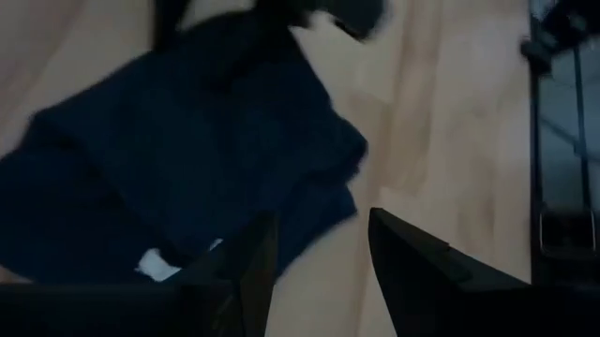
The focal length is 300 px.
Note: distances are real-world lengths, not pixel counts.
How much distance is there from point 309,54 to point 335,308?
20.6cm

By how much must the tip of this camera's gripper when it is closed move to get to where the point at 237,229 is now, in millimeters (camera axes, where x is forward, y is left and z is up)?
(79, 50, -17)

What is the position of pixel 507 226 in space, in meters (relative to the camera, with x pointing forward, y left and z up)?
(0.311, -0.212, -0.056)

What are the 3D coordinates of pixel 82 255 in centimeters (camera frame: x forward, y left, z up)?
(16.2, 11.9, -4.5)

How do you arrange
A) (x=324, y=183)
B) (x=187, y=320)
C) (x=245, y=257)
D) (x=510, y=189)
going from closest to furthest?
(x=187, y=320), (x=245, y=257), (x=324, y=183), (x=510, y=189)

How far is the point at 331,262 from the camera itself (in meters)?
0.227

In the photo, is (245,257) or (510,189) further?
(510,189)

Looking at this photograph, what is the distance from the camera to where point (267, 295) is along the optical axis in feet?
0.284

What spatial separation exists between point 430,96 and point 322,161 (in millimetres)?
158

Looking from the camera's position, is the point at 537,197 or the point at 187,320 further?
the point at 537,197

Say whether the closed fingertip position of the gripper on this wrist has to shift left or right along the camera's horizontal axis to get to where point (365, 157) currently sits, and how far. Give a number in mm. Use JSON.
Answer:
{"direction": "right", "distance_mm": 43}

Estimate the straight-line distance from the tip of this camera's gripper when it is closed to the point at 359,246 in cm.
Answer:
14.0

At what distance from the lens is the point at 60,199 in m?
0.163

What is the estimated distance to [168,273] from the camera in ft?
0.564

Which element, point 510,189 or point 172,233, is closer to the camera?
point 172,233

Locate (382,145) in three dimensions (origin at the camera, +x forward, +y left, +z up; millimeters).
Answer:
(271, -71, 23)

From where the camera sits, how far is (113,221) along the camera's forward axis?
169mm

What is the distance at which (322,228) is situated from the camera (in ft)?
0.750

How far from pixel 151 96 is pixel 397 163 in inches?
7.96

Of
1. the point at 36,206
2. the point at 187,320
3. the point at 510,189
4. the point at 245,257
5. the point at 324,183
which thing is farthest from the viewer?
the point at 510,189

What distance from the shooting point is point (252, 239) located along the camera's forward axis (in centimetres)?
7.9

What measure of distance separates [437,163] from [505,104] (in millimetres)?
147

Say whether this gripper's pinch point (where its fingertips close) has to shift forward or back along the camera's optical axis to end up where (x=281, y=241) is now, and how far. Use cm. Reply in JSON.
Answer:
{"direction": "forward", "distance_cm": 10.3}

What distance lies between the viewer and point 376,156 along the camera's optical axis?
0.265 m

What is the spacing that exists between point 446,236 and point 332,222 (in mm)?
119

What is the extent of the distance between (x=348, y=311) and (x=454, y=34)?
1.063ft

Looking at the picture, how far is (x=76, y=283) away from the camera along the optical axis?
15.9 cm
